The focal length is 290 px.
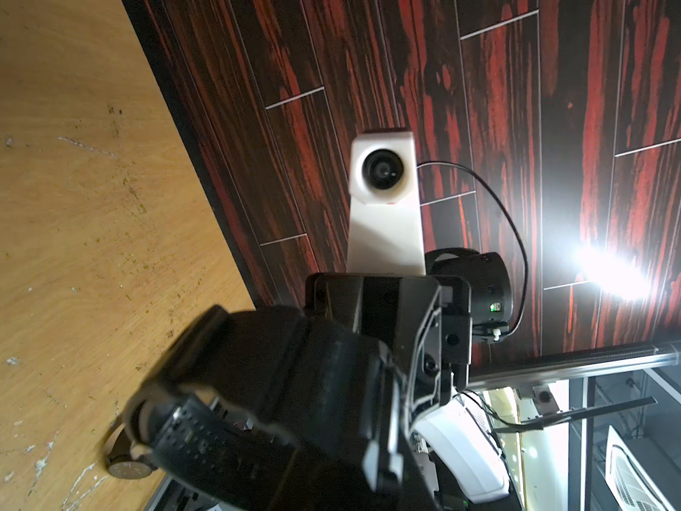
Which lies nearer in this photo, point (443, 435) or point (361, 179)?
point (361, 179)

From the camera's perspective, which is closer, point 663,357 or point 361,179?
point 361,179

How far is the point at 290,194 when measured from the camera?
567mm

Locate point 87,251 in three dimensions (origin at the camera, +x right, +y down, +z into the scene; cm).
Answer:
(-27.8, -0.4, 32.1)

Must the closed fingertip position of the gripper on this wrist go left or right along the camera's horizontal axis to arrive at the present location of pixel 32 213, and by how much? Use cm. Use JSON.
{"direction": "left", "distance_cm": 29.7}

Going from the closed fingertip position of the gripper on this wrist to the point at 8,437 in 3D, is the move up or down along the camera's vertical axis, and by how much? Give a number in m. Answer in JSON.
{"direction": "down", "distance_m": 0.087}

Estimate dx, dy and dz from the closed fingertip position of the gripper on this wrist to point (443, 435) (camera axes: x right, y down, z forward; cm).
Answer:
(10.8, 12.9, 20.8)

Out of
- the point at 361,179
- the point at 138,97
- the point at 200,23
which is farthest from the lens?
the point at 200,23

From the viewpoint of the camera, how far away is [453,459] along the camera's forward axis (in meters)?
0.326

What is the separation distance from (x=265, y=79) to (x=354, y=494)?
1.841 ft

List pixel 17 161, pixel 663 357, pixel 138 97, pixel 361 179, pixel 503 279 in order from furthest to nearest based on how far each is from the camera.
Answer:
pixel 663 357
pixel 138 97
pixel 17 161
pixel 503 279
pixel 361 179

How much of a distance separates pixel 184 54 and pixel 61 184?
12.42 inches

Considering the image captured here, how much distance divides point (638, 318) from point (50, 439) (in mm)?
946

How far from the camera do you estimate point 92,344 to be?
0.309 m

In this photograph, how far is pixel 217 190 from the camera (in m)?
0.580

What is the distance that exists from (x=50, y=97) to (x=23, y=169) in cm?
9.0

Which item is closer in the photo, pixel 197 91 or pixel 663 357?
pixel 197 91

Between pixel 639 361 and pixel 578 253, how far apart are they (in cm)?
29.9

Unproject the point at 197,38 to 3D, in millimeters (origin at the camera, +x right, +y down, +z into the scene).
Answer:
(-238, -339, 488)

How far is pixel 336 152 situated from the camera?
1.727 ft

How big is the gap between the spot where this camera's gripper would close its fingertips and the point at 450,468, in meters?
0.340

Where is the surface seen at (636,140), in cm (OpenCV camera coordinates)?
(48.9, -17.8, 46.2)

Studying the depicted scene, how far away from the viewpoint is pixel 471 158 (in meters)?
0.502

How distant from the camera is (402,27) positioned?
0.446m

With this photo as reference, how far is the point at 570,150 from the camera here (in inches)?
18.85

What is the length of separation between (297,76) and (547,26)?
0.388 metres

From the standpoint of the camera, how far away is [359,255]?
0.167 metres
